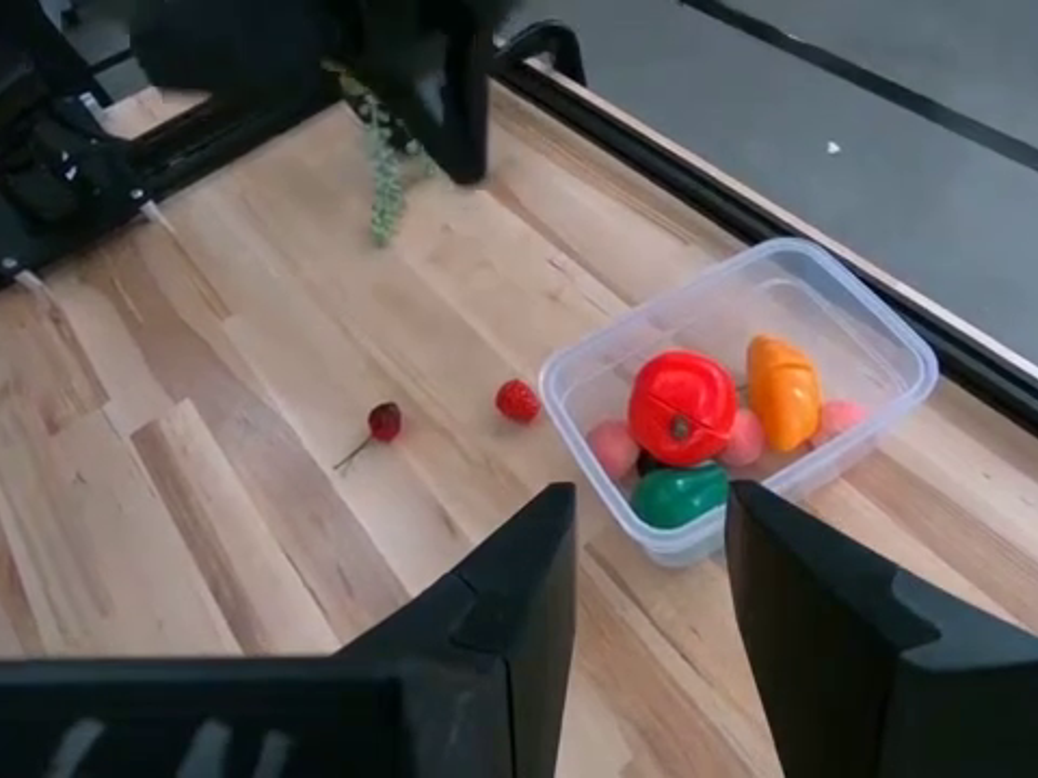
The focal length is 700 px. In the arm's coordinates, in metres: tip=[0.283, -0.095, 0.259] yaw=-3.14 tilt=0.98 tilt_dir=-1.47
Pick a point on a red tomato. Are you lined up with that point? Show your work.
Red tomato: at (682, 407)
Where the gripper would land, going straight down: (696, 761)
Error right in the image ≈ 0.006 m
Error up in the image ≈ 0.150 m
Image right, in the arm's axes = (cos(yaw), sin(yaw)) = (cos(-3.14), sin(-3.14)) = (-1.000, -0.002)
Image up, in the arm's axes = (-sin(yaw), cos(yaw)) = (0.002, -1.000)
Move = error right × image right + error up × image up = 0.006 × (-1.000, -0.002) + 0.150 × (0.002, -1.000) = (-0.006, -0.150) m
Target = tip + move = (0.283, -0.095) + (-0.006, -0.150) = (0.277, -0.245) m
Distance to move = √((-0.006)² + (-0.150)²) = 0.150 m
Lined up (within 0.02 m)? 0.150 ≥ 0.02, so no
